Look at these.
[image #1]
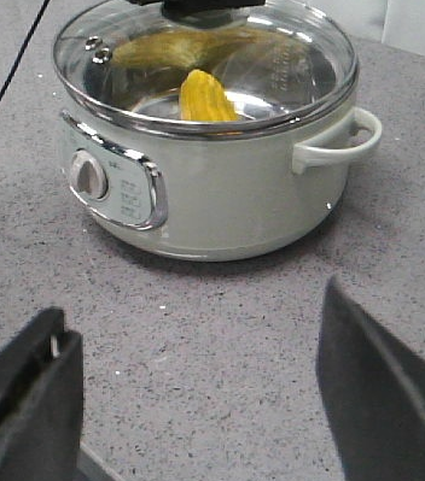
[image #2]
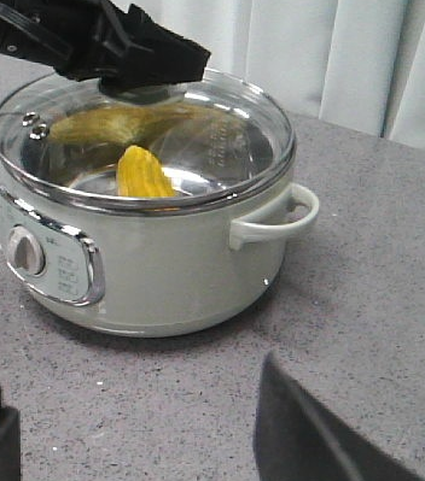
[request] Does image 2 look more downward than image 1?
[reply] no
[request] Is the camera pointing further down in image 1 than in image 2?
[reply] yes
